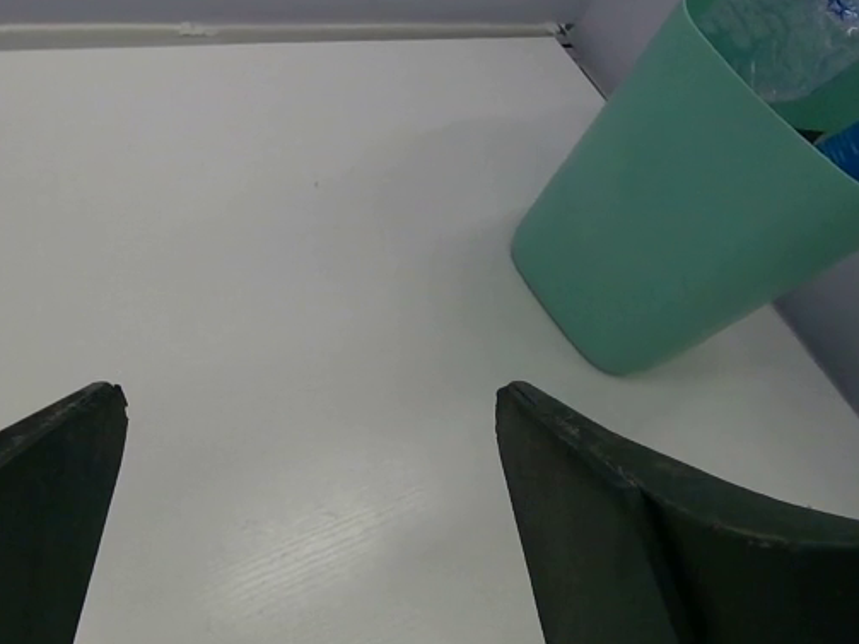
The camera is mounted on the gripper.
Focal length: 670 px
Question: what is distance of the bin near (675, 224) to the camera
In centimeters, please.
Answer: 47.4 centimeters

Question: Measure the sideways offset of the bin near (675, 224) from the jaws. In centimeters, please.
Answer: right 24.8 centimeters

